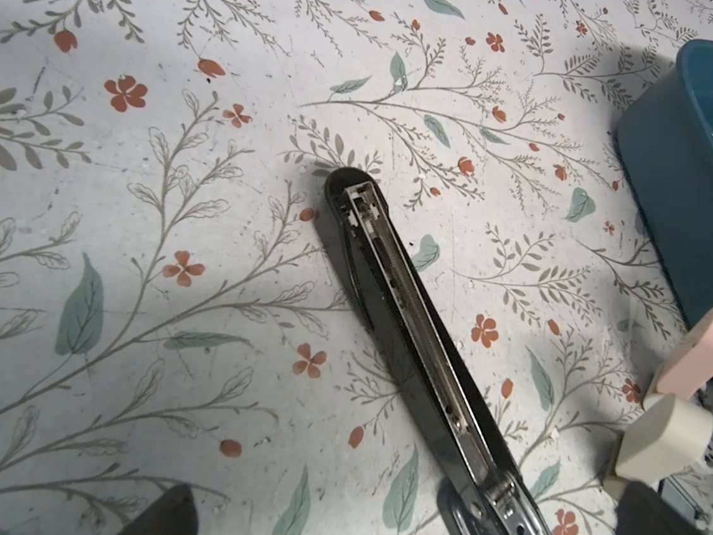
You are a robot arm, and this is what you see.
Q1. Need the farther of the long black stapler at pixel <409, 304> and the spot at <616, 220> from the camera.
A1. the spot at <616, 220>

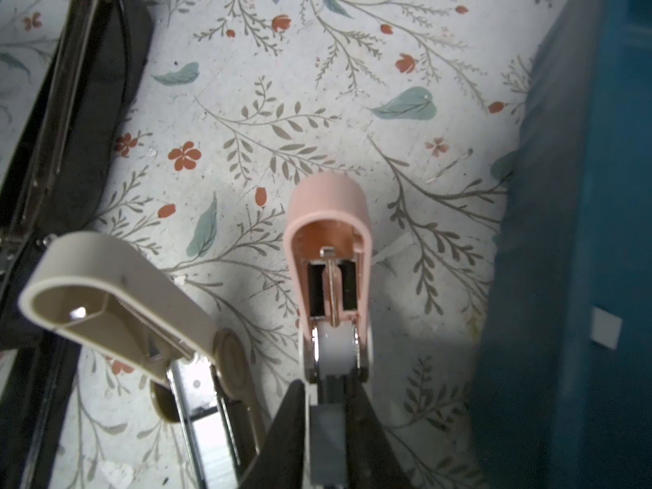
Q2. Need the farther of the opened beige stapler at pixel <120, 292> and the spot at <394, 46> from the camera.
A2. the spot at <394, 46>

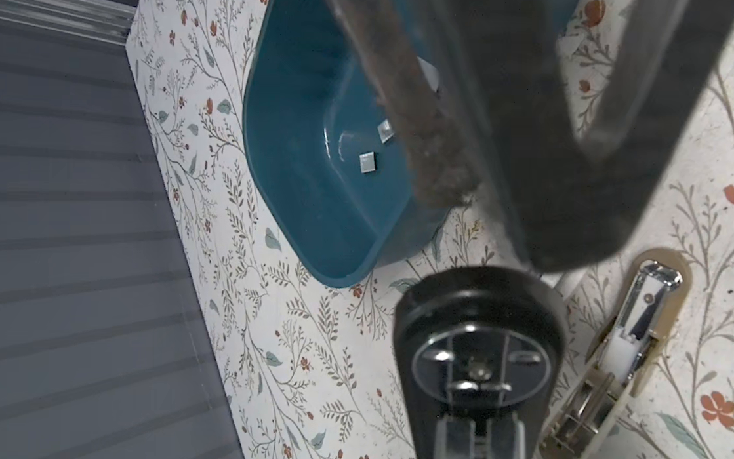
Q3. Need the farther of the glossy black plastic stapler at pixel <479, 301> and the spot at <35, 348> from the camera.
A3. the spot at <35, 348>

